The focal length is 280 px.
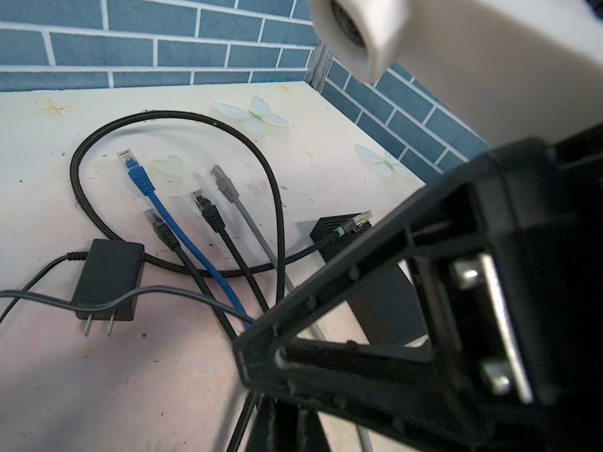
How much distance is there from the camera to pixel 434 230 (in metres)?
0.065

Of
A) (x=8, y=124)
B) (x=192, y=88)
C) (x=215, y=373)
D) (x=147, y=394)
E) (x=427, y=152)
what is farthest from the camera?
(x=427, y=152)

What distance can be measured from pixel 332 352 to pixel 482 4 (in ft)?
0.309

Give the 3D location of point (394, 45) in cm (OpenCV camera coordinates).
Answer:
(2.7, -4.9, 8.8)

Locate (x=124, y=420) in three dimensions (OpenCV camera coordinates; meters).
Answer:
(-0.109, 0.112, 0.162)

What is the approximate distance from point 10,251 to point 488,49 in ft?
0.969

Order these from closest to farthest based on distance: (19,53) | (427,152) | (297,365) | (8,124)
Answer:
(297,365), (8,124), (19,53), (427,152)

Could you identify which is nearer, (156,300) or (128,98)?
(156,300)

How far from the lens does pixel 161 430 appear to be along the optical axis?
0.166m

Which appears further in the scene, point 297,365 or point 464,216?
point 297,365

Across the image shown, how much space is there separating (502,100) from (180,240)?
234 mm

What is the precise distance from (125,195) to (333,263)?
0.266m

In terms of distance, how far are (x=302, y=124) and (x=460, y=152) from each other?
29.3 centimetres

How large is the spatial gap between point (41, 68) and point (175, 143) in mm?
176

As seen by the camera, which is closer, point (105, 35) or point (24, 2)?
point (24, 2)

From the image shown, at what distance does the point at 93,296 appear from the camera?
176 mm

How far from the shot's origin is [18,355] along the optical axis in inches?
6.35

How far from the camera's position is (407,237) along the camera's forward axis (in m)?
0.067

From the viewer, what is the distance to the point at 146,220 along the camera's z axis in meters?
0.258

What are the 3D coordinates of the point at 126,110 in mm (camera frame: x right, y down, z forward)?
(-219, -133, 346)

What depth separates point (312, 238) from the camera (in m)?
0.324

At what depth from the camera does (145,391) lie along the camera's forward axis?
17.5 centimetres

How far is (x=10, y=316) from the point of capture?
0.172 m
